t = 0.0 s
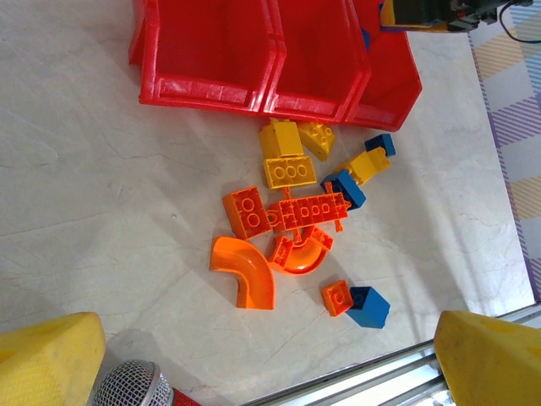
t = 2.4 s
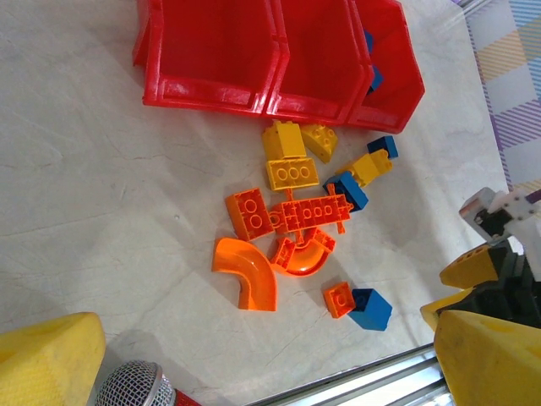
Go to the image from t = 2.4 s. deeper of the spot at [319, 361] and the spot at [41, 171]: spot at [319, 361]
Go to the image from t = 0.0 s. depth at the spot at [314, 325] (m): 0.36
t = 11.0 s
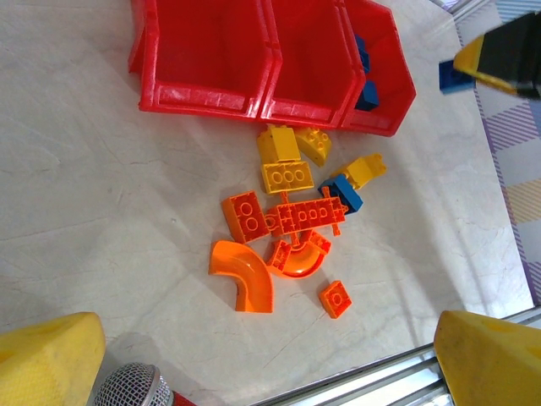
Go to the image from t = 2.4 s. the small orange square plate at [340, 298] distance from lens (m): 0.38
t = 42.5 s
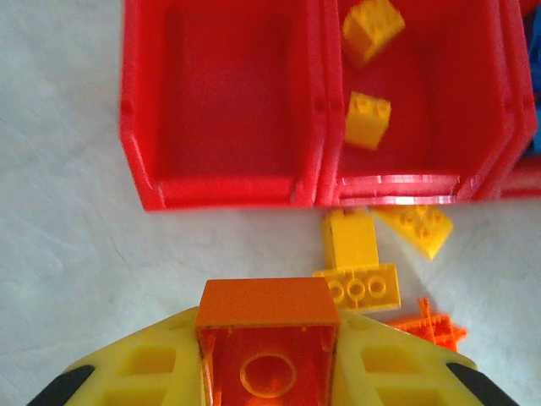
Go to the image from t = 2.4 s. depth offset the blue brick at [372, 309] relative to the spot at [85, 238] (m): 0.11
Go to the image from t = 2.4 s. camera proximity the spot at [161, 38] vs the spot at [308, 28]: spot at [161, 38]
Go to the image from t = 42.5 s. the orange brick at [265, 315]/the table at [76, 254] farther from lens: table
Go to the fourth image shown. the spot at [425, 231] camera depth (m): 0.26
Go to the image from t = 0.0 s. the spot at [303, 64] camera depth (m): 0.44
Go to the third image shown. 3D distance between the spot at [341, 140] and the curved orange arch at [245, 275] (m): 0.25
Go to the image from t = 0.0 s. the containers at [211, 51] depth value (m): 0.37
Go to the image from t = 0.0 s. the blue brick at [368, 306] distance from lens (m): 0.37
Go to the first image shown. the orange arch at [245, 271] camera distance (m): 0.32
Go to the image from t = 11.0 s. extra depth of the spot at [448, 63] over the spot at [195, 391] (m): 0.07
